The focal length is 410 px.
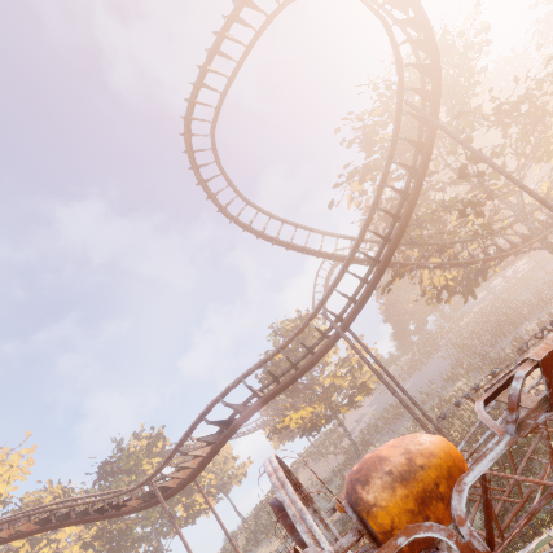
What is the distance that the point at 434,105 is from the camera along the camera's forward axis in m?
15.0

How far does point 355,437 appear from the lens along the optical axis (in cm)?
5080

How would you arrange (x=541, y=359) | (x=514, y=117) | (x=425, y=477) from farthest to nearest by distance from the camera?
1. (x=514, y=117)
2. (x=425, y=477)
3. (x=541, y=359)

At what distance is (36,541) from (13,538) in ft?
124

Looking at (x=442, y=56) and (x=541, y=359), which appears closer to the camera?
(x=541, y=359)

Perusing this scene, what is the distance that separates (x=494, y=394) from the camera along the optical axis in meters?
1.28

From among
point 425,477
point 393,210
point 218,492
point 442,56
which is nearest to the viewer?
point 425,477

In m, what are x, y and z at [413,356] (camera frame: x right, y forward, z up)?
(24.50, 71.23, -14.36)

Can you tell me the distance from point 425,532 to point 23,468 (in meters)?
70.8

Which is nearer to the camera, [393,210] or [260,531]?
[393,210]

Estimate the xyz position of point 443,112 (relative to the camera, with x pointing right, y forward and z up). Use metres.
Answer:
(10.53, 26.48, 10.15)

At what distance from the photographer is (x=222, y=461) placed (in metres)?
58.6

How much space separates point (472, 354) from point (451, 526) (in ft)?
95.3

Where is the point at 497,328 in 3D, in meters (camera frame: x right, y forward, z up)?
(23.49, 42.32, -5.55)

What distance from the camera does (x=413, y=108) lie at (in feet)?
47.9

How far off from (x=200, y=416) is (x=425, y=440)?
15.0 m

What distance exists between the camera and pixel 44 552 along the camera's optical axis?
45756 mm

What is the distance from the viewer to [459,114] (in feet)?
57.8

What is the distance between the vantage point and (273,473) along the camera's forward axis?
1.63m

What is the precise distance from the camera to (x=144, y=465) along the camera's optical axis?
150 ft

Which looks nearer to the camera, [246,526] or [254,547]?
[254,547]

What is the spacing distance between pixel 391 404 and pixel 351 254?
135ft

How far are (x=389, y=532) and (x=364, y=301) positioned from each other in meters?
14.6
